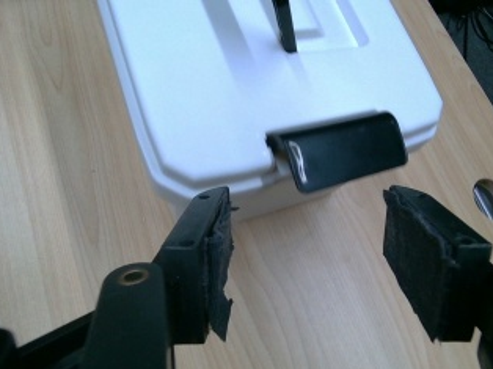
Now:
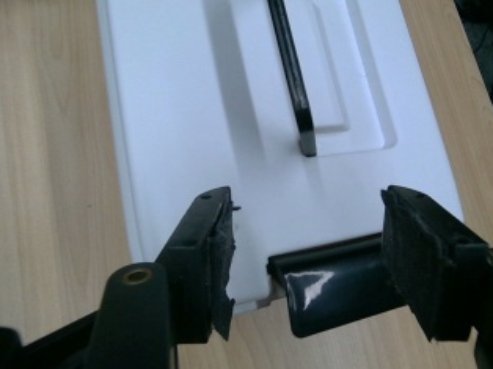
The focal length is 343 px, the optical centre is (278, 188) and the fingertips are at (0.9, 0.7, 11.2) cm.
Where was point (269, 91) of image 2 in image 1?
[247, 4]
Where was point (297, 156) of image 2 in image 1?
[280, 52]
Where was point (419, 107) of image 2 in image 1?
[388, 13]
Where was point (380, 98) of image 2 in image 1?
[350, 7]
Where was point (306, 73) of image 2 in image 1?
out of view
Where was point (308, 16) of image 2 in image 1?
out of view
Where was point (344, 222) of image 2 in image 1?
[332, 103]
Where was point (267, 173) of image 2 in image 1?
[255, 68]
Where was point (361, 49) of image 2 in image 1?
out of view
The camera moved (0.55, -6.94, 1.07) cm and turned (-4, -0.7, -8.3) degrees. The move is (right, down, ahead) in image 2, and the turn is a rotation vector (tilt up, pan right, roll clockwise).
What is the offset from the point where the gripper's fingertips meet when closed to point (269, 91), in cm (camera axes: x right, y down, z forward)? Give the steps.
In image 1: (247, 4)
Lens distortion: small
Corrected for the turn = (247, 4) rotated by (4, 0.7, 8.3) degrees = (280, -30)
Disparity in y = -30 - 91 = -121 px
Pixels from centre = -30 - 188 = -218 px
Depth = (focal length * move down - pixels from centre * move ahead) / disparity = (343 * (-6.94) - (-218) * 1.07) / (-121) = (-2380.42 - (-233.26)) / (-121) = -2147.16 / (-121) = 17.7 cm
Right of the camera = (x - centre x) * depth / focal length = (269 - 278) * 17.7 / 343 = -0.5 cm
Down from the camera = (y - centre y) * depth / focal length = (91 - 188) * 17.7 / 343 = -5.0 cm
From the fingertips = (right, down, depth) - fingertips = (-0.5, -5.0, 17.7) - (0.9, 0.7, 11.2) = (-1.4, -5.7, 6.5) cm
Between the fingers? no
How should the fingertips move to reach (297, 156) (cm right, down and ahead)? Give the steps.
In image 1: (280, 52)
Lens distortion: small
Corrected for the turn = (280, 52) rotated by (4, 0.7, 8.3) degrees = (306, 26)
Disparity in y = 26 - 156 = -130 px
Pixels from centre = 26 - 188 = -162 px
Depth = (focal length * move down - pixels from centre * move ahead) / disparity = (343 * (-6.94) - (-162) * 1.07) / (-130) = (-2380.42 - (-173.34)) / (-130) = -2207.08 / (-130) = 17.0 cm
Right of the camera = (x - centre x) * depth / focal length = (297 - 278) * 17.0 / 343 = 0.9 cm
Down from the camera = (y - centre y) * depth / focal length = (156 - 188) * 17.0 / 343 = -1.6 cm
From the fingertips = (right, down, depth) - fingertips = (0.9, -1.6, 17.0) - (0.9, 0.7, 11.2) = (0.0, -2.3, 5.8) cm
Between the fingers? no
